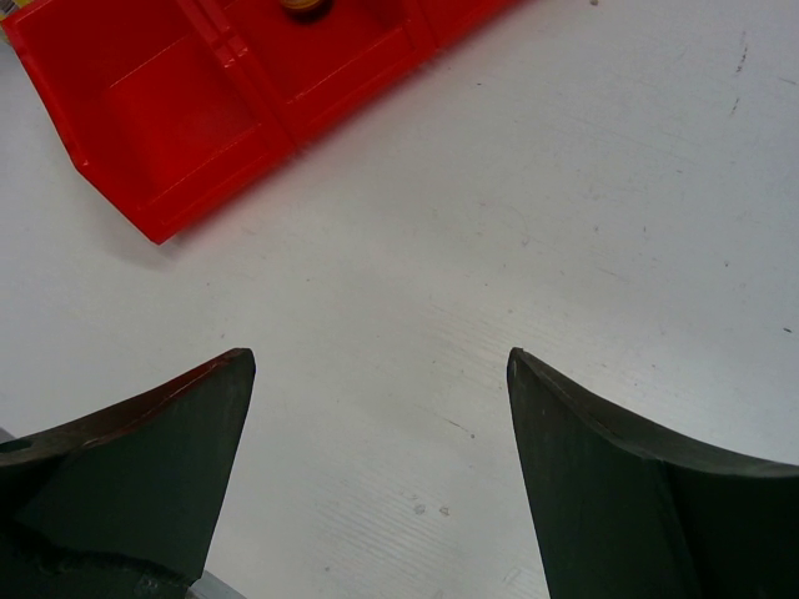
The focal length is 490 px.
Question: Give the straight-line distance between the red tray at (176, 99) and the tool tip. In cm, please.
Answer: Roughly 35.3 centimeters

